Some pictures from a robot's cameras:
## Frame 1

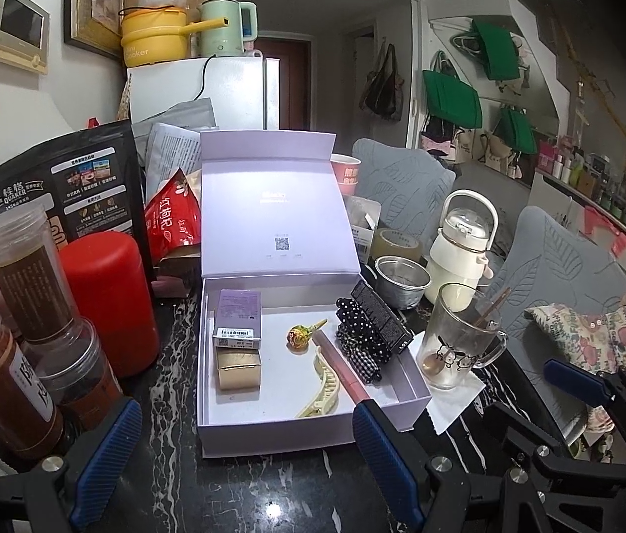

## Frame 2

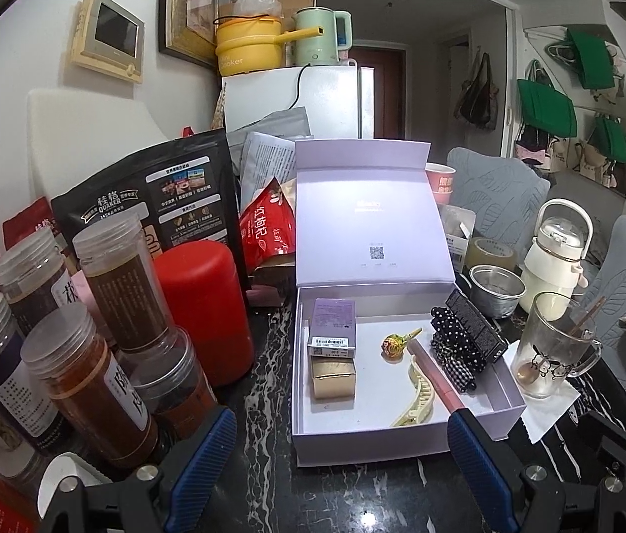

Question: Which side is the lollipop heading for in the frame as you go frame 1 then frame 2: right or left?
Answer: right

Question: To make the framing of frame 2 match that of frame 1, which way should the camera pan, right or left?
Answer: right

